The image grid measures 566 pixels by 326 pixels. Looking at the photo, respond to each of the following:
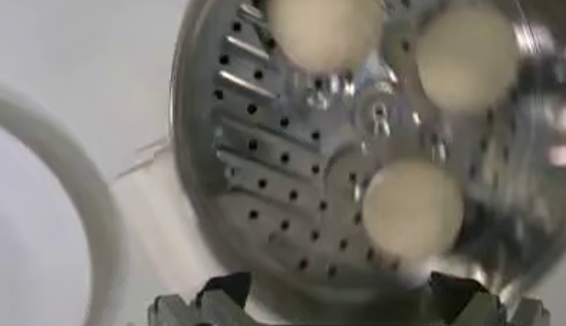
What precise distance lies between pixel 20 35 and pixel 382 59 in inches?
12.19

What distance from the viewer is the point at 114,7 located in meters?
0.439

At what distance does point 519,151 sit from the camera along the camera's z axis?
0.369m

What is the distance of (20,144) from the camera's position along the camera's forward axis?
0.422m

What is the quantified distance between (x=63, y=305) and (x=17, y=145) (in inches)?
6.01

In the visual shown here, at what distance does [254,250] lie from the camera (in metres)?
0.349

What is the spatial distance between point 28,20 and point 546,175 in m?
0.446

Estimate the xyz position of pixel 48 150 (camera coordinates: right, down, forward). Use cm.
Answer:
(-21.0, -1.1, 44.4)

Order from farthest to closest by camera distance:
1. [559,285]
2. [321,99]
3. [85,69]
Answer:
[559,285] → [85,69] → [321,99]

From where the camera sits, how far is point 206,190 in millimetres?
335

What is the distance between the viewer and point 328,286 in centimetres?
36.6

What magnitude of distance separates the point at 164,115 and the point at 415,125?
0.778 feet

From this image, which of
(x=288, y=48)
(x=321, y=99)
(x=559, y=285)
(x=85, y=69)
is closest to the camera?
(x=288, y=48)

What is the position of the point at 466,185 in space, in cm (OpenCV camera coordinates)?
(14.7, 1.8, 37.1)

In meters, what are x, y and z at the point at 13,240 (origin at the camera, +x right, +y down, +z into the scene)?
(-0.242, 0.070, 0.446)

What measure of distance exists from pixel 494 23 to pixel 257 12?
164 mm

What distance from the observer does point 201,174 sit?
33.3 cm

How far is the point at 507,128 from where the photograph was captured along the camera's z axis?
1.200ft

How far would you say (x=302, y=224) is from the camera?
0.353 metres

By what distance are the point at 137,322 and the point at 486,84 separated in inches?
15.63

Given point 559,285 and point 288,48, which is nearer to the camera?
point 288,48

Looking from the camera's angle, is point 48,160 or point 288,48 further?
point 48,160

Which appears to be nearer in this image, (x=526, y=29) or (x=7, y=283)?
(x=526, y=29)
